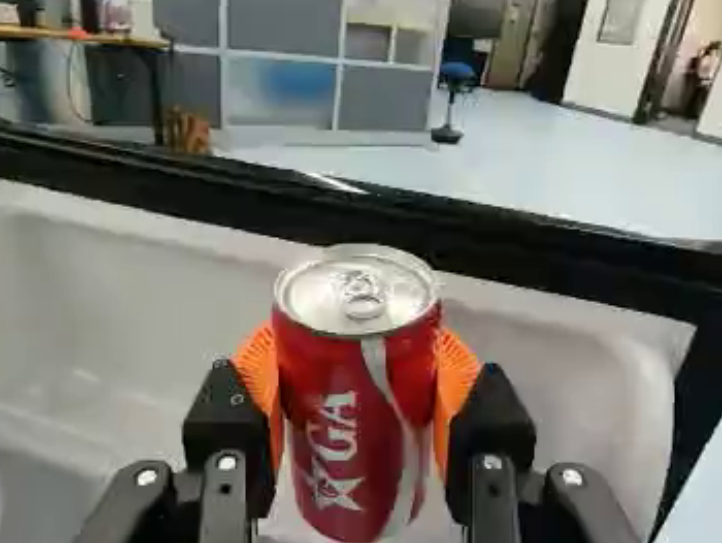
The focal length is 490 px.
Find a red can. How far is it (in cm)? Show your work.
Location: (370, 438)
Edge pixels: (356, 246), (356, 541)
Size in the image = 541 - 246 = 295 px
Physical size ≈ 10.6 cm
Depth = focal length · physical size / size in the image = 490 · 10.6 / 295 = 17.6 cm
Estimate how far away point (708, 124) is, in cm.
682.9
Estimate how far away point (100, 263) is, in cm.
29.6
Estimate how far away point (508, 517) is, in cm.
11.2
